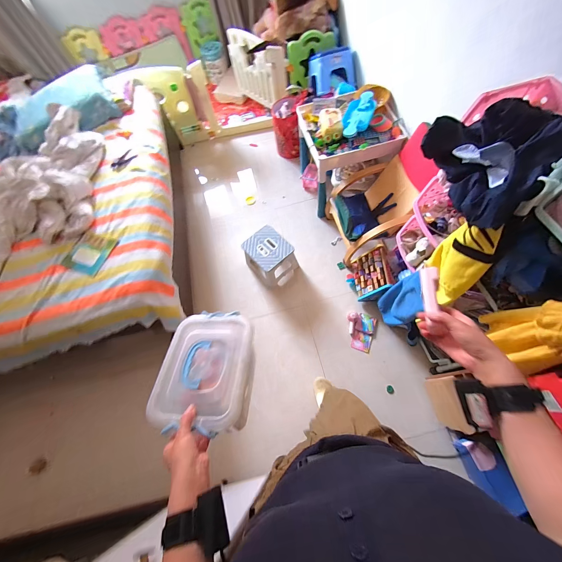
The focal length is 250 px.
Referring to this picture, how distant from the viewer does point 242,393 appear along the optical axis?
52.7 centimetres

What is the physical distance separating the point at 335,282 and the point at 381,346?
47.6cm

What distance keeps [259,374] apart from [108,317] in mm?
815

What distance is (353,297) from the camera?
1.51 metres

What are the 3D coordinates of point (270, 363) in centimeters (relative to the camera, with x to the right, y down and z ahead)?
(-6.1, 48.8, 146.8)

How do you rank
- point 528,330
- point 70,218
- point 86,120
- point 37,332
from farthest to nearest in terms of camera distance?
point 86,120 > point 70,218 > point 37,332 > point 528,330

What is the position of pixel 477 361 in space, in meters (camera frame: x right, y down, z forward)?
(0.329, 0.136, 0.415)

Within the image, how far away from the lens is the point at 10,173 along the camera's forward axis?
1384 millimetres

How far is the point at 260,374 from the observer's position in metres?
1.45

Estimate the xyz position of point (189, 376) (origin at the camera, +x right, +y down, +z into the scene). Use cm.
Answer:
(-20.1, 21.0, 55.2)

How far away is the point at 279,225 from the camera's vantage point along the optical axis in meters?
1.87

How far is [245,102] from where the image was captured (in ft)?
7.91

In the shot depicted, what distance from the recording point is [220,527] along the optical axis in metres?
0.34

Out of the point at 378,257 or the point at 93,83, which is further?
the point at 93,83

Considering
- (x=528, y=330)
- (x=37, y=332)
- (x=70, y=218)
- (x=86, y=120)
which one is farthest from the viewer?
(x=86, y=120)

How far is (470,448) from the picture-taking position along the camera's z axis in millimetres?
928

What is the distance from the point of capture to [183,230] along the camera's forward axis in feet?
5.32

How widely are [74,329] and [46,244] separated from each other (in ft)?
1.53

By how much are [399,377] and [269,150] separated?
222.7 cm

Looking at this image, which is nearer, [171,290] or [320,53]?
[171,290]

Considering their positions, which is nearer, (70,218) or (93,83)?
(70,218)

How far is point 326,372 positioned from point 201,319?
0.96 meters

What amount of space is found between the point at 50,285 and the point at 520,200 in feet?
5.73
